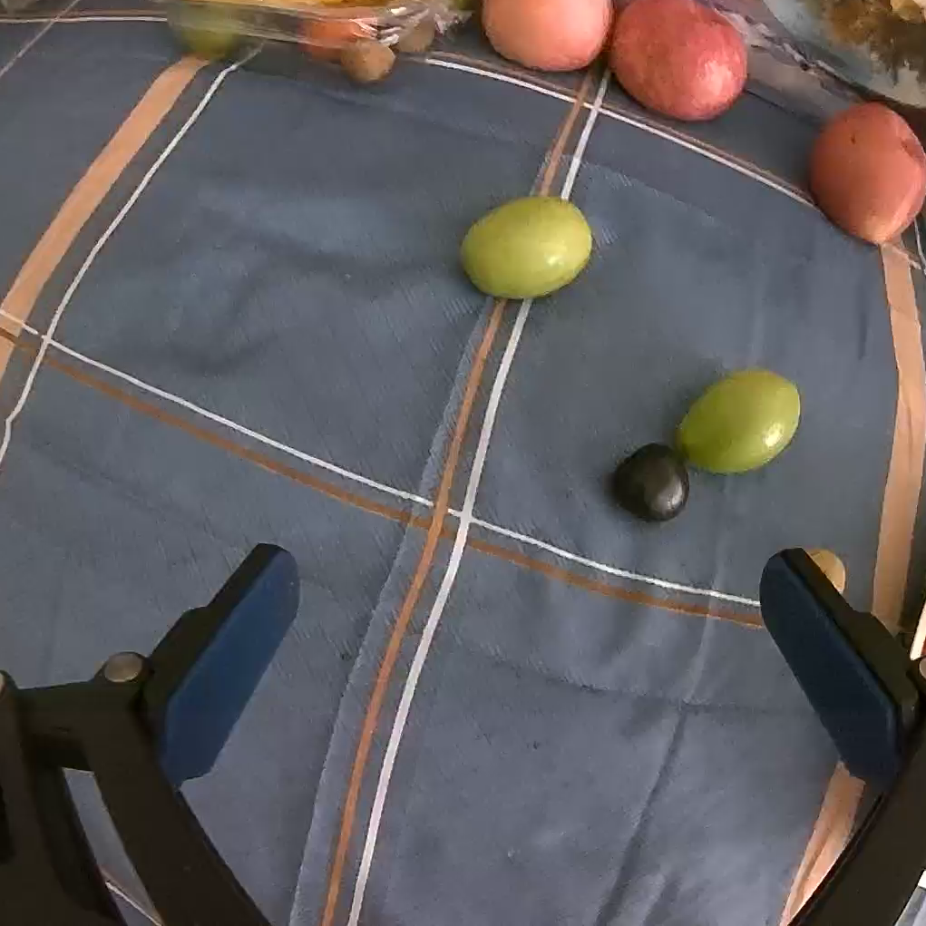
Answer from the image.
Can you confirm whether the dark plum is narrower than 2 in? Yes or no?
yes

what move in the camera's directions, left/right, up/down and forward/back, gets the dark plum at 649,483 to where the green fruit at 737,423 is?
1.3 in right, 0.8 in up, 0.0 in forward

